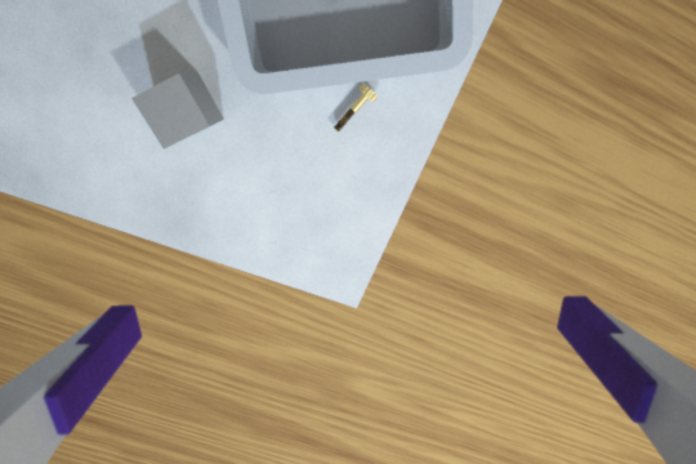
the point at (184,456) vs the tray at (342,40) closer to fingers ... The tray
side shift to align with the cube ... Left: 7.2 centimeters
EE-frame vertical error the cube ... Up: 4.4 centimeters
side shift to align with the bolt ... Right: 0.5 centimeters
remaining stroke from fingertips to the cube ... 9.2 centimeters
the point at (133,119) sideways distance from gripper ... Left: 10.4 centimeters
the bolt forward offset from the fingertips along the tool axis ... 10.9 centimeters
the point at (133,119) ahead of fingertips along the approach axis ... 11.6 centimeters
